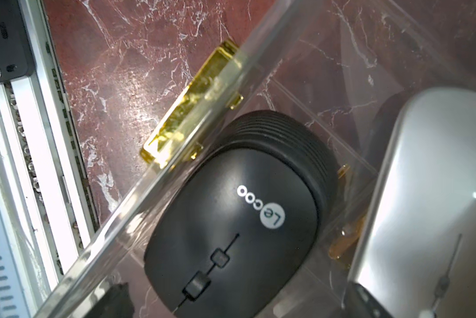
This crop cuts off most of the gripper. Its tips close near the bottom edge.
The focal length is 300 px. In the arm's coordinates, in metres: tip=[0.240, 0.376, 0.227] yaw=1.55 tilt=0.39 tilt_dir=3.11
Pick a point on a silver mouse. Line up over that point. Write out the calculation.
Silver mouse: pixel (443, 246)
Going straight down, the gripper lands at: (235, 261)
Gap right in the picture ≈ 0.079 m
Gap up in the picture ≈ 0.009 m
Picture right, in the arm's axes = (cos(yaw), sin(yaw)) = (cos(1.55), sin(1.55)) = (0.021, 1.000)
Picture up, in the arm's axes = (-sin(yaw), cos(yaw)) = (-1.000, 0.021)
Move = gap right * picture right + gap up * picture up = 0.079 * (0.021, 1.000) + 0.009 * (-1.000, 0.021) = (-0.007, 0.079) m
Goal = tip + move = (0.240, 0.376) + (-0.007, 0.079) = (0.233, 0.455) m
Distance to move = sqrt((-0.007)^2 + 0.079^2) = 0.079 m
Lined up already (within 0.02 m)? 0.079 >= 0.02, so no
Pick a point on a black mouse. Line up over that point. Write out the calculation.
Black mouse: pixel (231, 242)
Going straight down, the gripper lands at: (235, 261)
Gap right in the picture ≈ -0.001 m
Gap up in the picture ≈ 0.008 m
Picture right, in the arm's axes = (cos(yaw), sin(yaw)) = (cos(1.55), sin(1.55)) = (0.021, 1.000)
Picture up, in the arm's axes = (-sin(yaw), cos(yaw)) = (-1.000, 0.021)
Move = gap right * picture right + gap up * picture up = -0.001 * (0.021, 1.000) + 0.008 * (-1.000, 0.021) = (-0.008, -0.001) m
Goal = tip + move = (0.240, 0.376) + (-0.008, -0.001) = (0.232, 0.375) m
Distance to move = sqrt((-0.008)^2 + (-0.001)^2) = 0.008 m
Lined up already (within 0.02 m)? 0.008 < 0.02, so yes
